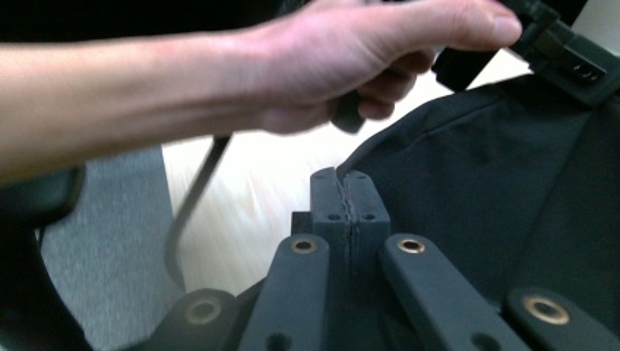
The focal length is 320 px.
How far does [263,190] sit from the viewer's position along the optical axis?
0.31 m

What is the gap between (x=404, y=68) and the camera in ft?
0.56

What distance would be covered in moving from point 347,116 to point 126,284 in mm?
996

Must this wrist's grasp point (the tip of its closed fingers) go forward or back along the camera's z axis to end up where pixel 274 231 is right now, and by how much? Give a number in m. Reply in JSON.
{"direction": "forward", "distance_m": 0.164}

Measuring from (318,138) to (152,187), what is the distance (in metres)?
1.04

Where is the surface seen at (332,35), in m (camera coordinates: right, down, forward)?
(0.010, -0.061, 0.139)

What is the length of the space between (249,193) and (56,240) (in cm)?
111.6

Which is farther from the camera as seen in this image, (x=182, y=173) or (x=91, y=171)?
(x=91, y=171)

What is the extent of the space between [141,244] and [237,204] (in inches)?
35.17

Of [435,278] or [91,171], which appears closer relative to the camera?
[435,278]

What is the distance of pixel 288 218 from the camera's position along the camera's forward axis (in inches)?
11.16

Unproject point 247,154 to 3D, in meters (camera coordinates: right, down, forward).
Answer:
(-0.067, -0.023, 0.348)

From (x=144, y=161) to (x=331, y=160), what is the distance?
120.8cm

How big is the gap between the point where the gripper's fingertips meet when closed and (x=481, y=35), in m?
0.10

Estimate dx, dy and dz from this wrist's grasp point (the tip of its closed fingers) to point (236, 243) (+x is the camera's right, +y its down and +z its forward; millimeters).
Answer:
(-71, 52, 159)

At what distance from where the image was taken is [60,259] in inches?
39.87

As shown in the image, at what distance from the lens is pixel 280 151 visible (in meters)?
0.35

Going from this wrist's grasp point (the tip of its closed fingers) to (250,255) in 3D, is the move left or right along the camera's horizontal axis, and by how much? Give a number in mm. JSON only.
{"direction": "left", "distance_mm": 57}

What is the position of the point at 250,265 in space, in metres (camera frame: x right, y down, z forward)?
(-0.047, 0.073, 0.256)

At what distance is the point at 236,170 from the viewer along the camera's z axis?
13.09 inches

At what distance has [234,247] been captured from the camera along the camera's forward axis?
0.27 m

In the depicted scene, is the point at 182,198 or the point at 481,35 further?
the point at 182,198

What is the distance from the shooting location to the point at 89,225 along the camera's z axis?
109.3 centimetres

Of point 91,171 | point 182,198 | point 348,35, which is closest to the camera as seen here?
point 348,35

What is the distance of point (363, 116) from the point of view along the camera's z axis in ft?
0.65

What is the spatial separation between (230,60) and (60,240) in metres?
1.25

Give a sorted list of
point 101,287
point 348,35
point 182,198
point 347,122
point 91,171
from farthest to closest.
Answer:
point 91,171, point 101,287, point 182,198, point 347,122, point 348,35
